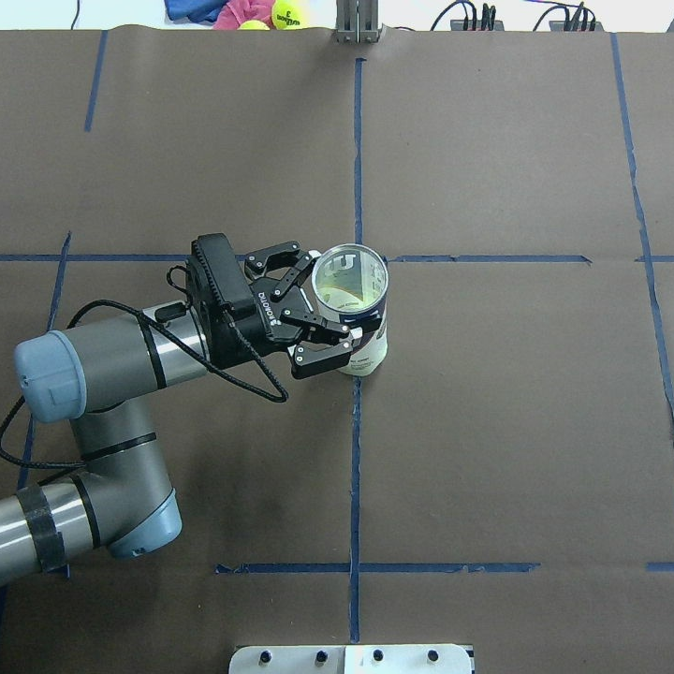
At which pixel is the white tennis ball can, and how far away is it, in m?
(351, 281), 0.740 m
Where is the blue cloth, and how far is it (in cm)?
(203, 11), 117.3 cm
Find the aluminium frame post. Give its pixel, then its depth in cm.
(357, 21), 99.0 cm
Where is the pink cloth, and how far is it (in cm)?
(234, 13), 115.9 cm
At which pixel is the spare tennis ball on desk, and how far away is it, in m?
(286, 14), 1.123 m
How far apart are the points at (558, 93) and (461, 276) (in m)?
0.35
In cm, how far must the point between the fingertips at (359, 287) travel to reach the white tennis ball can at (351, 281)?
5.6
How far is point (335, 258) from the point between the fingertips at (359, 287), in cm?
4.1
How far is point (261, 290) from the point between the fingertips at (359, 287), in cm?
10.4
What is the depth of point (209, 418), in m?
0.82
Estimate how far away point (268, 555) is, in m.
0.76
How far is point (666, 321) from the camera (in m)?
0.86
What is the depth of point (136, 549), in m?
0.65
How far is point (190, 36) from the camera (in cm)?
103.3
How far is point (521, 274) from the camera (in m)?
0.89
